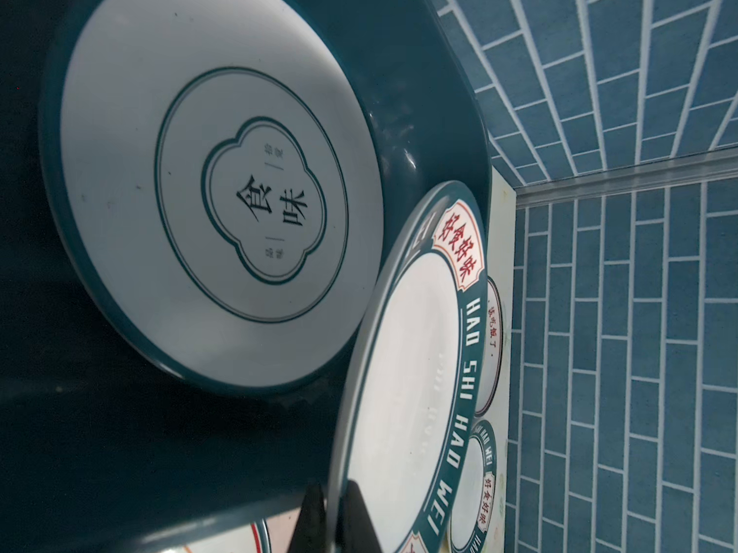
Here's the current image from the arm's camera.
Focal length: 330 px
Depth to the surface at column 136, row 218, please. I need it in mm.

Approx. 116 millimeters.

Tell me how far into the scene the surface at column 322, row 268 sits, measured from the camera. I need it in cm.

Approx. 20.1 centimeters.

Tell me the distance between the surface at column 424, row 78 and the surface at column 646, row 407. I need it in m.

Approx. 0.666 meters.

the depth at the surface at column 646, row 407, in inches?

Approx. 24.2 inches.

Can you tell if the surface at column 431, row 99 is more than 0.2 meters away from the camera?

Yep.

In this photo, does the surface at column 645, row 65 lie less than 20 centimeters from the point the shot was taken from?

Nope.

